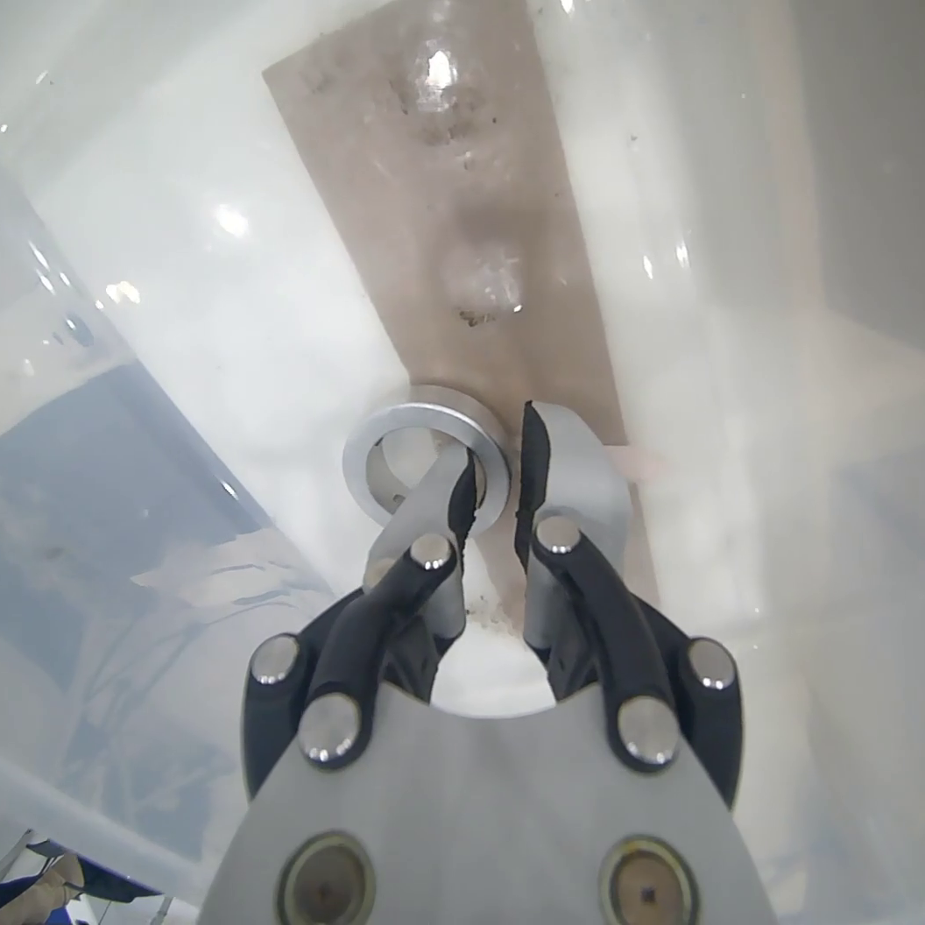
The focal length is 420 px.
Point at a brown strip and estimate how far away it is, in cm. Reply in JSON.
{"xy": [418, 116], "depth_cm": 9.0}
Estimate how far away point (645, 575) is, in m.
0.158
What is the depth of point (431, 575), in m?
0.082
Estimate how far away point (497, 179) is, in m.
0.095
